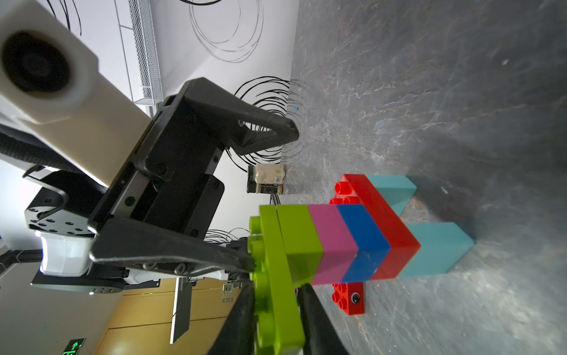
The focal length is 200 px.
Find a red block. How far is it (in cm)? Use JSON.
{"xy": [349, 292], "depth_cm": 21.2}
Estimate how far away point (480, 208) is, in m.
0.114
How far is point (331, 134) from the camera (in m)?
0.297
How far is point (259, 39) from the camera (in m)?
0.557
